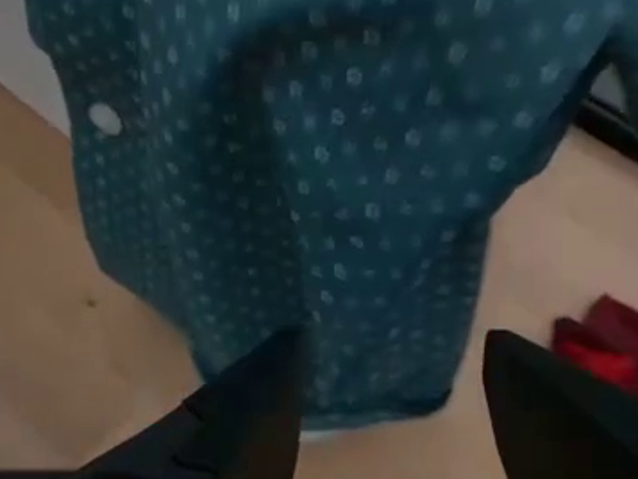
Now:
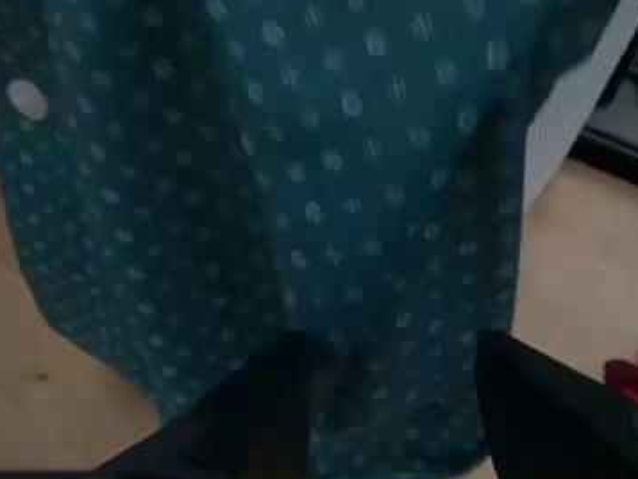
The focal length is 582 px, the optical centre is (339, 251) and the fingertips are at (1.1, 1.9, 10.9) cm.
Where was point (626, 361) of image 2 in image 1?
[572, 319]
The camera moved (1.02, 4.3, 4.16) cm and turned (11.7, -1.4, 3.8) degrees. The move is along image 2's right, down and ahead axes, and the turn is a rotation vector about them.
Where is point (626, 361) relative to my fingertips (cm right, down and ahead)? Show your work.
Match in image 1: (572, 319)
Lens distortion: small
Without the rotation = (572, 319) rotated by (-11.7, 1.4, -3.8) degrees = (608, 428)
Shift in y = 428 - 361 = 67 px
Pixels from centre = 428 - 251 = 177 px
Depth = (focal length · move down - pixels from centre · move ahead) / shift = (582 · 4.3 - 177 · 4.16) / 67 = (2502.6 - 736.32) / 67 = 1766.28 / 67 = 26.4 cm
Right of the camera = (x - centre x) · depth / focal length = (626 - 339) · 26.4 / 582 = 13.0 cm
Down from the camera = (y - centre y) · depth / focal length = (361 - 251) · 26.4 / 582 = 5.0 cm
Offset = (right, down, depth) - fingertips = (13.0, 5.0, 26.4) - (1.1, 1.9, 10.9) = (11.9, 3.1, 15.5) cm
Would closing now pinch that exact spot? no
